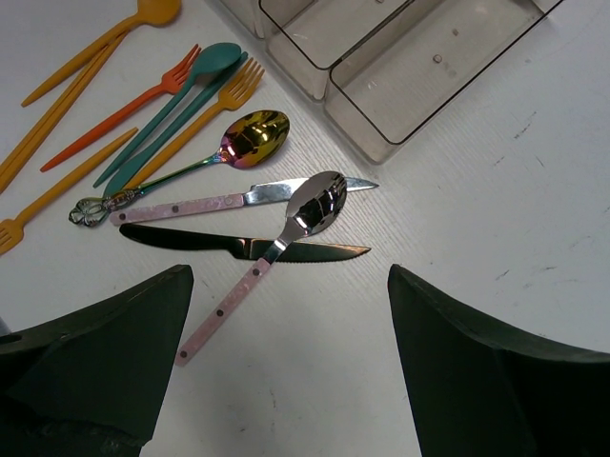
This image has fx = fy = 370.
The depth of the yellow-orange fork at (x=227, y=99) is 0.33 meters.
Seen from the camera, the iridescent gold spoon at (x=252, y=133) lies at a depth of 0.31 meters.
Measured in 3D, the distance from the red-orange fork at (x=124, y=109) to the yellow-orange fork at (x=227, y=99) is 0.09 meters.
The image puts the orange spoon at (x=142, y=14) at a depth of 0.34 meters.
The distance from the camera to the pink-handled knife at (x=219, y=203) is 0.33 meters.
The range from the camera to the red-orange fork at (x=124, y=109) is 0.33 meters.
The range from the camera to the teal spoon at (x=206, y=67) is 0.31 meters.
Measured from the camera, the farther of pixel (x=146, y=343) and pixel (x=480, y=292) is pixel (x=480, y=292).
